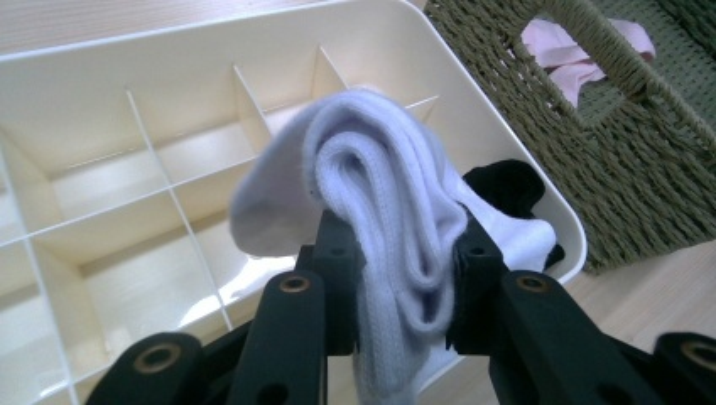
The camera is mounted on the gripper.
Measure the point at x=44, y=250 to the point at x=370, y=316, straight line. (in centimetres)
They're about 16.4 cm apart.
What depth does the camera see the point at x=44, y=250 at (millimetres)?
162 mm or so.
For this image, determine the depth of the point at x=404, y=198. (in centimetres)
The point at x=404, y=198 sits about 8.6 cm away.
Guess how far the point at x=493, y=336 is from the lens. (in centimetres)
That's 7.6 cm.
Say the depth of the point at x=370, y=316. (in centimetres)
Roughly 8.2 cm from the viewpoint.
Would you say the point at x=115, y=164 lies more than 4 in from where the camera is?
Yes.
